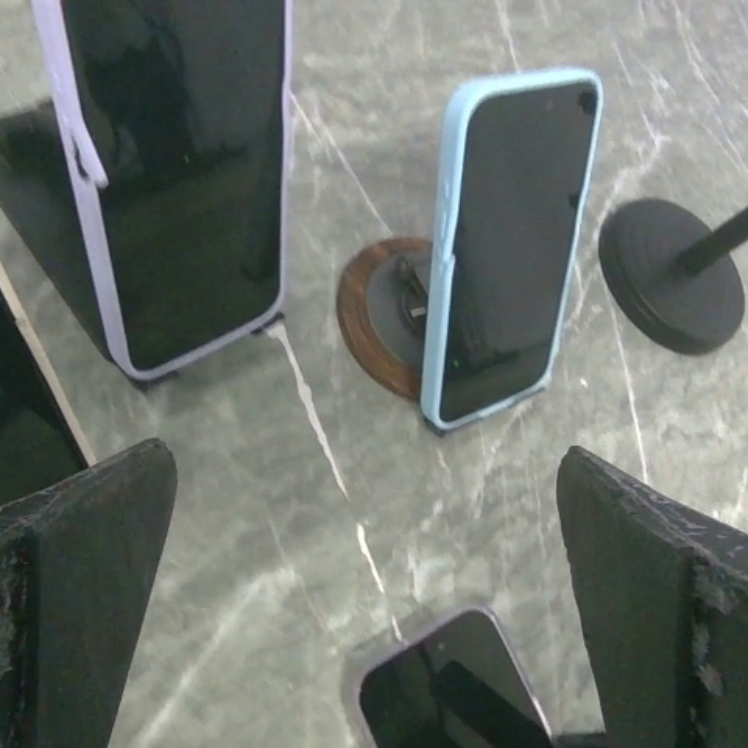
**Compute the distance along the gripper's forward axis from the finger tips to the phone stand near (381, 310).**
156 mm

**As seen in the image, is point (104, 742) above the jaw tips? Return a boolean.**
false

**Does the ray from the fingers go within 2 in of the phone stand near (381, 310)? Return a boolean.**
false

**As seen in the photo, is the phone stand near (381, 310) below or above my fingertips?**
above

